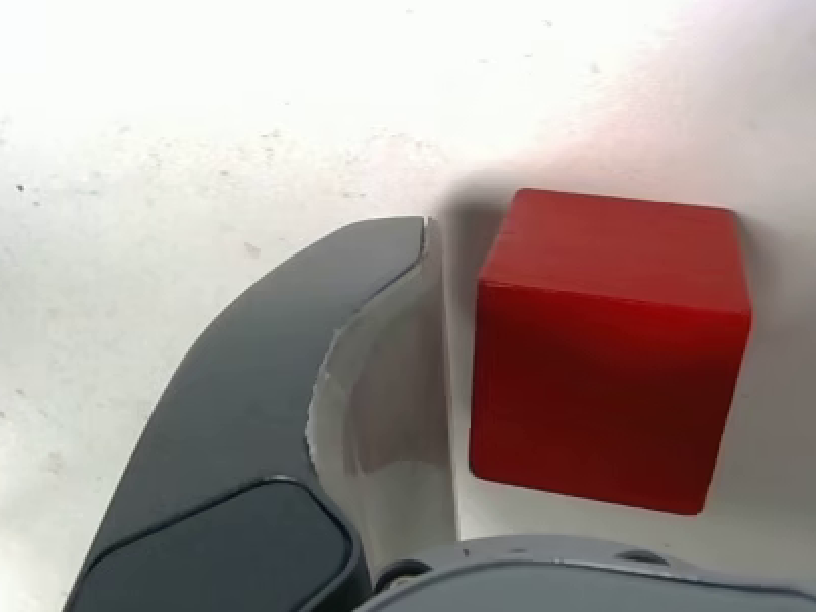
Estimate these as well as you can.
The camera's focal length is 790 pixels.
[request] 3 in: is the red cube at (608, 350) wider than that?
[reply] No.
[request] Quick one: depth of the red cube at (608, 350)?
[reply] Looks like 0.119 m.
